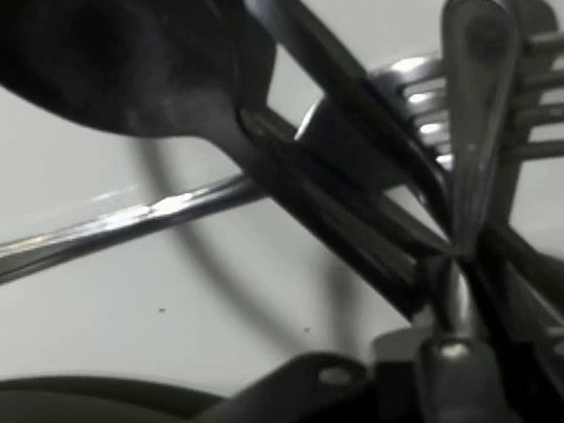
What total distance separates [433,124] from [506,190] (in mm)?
21

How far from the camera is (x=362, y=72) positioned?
157 mm

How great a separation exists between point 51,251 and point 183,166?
1.36 inches

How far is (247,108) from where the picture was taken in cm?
15.9

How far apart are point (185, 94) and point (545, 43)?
0.06 m

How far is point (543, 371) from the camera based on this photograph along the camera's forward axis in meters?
0.12

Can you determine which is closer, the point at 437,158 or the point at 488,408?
the point at 488,408

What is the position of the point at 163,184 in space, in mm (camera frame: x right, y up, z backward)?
(-23, 5, -171)

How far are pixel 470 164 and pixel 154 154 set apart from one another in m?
0.06

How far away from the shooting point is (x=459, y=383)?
0.12 meters

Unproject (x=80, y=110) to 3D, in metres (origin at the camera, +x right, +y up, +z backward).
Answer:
(-0.034, 0.017, -0.150)

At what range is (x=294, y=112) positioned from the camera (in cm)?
16.1

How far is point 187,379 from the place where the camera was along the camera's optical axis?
0.635 feet

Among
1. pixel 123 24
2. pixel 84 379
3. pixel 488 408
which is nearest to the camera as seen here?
pixel 488 408

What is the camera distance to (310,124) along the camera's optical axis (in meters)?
0.16

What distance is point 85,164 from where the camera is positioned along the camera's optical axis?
17.0 centimetres

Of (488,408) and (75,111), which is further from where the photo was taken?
(75,111)
